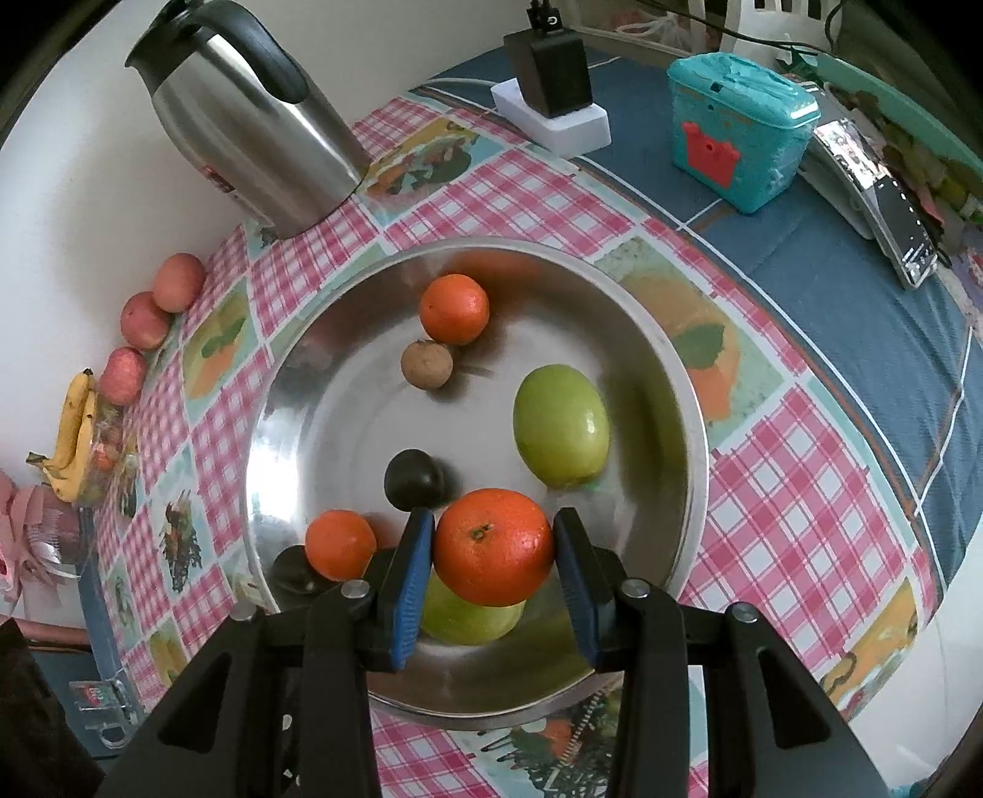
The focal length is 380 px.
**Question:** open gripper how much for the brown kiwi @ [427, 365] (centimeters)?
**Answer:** About 2.7 centimetres across.

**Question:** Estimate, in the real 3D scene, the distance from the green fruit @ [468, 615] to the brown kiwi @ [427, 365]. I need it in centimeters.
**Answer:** 11.4 centimetres or so.

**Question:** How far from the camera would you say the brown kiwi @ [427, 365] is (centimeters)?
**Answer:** 17.9 centimetres or so.

